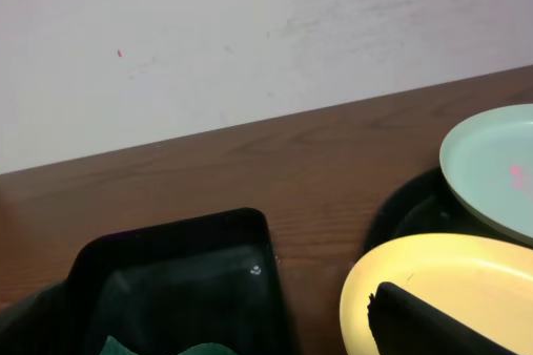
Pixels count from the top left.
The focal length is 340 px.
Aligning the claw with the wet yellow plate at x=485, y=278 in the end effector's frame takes 18.9 centimeters right and 9.9 centimeters down.
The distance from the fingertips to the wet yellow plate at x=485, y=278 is 24.3 centimeters.
